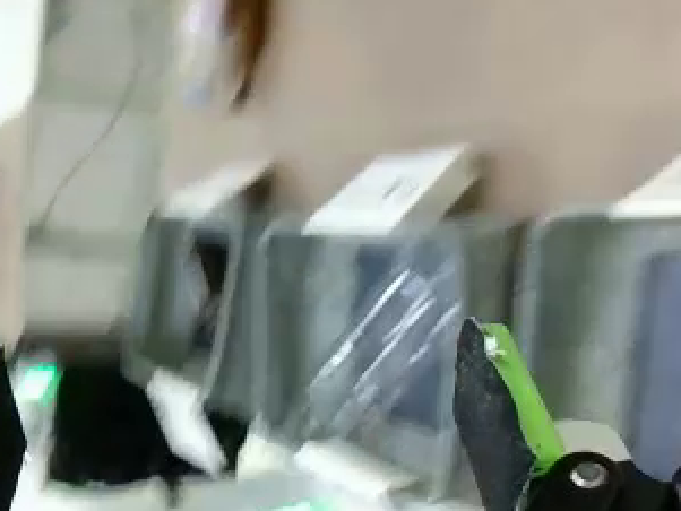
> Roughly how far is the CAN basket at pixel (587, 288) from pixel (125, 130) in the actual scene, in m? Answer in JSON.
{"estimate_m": 2.231}
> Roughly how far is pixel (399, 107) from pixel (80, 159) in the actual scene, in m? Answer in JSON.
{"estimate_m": 1.886}
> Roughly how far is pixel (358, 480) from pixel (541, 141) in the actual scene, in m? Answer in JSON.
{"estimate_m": 0.323}
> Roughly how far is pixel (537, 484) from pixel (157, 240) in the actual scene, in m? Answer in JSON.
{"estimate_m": 1.038}
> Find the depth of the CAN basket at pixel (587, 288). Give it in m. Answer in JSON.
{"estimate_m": 0.578}
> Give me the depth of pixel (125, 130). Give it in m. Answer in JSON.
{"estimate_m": 2.587}
